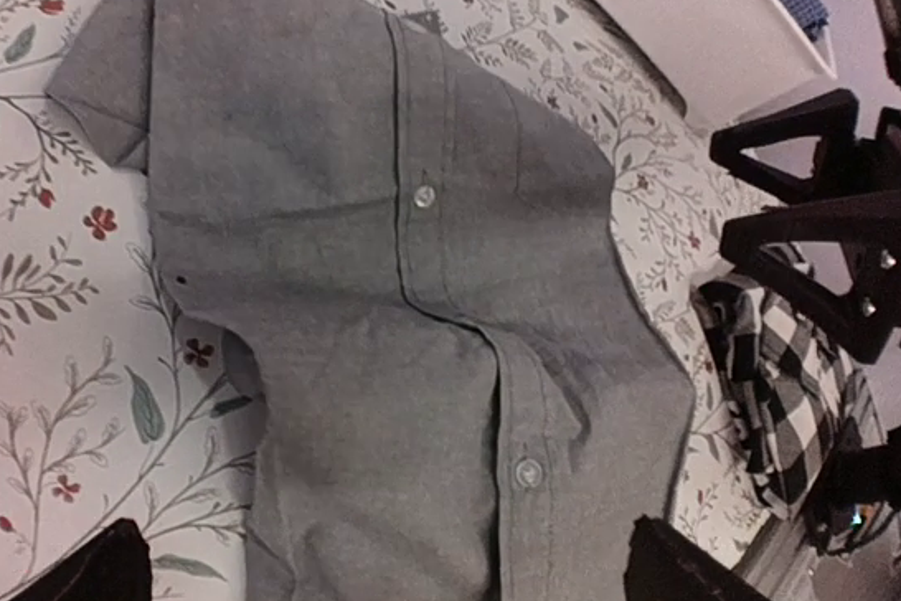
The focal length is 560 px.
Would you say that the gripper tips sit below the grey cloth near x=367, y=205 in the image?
yes
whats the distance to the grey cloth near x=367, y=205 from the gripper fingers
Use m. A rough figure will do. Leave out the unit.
0.20
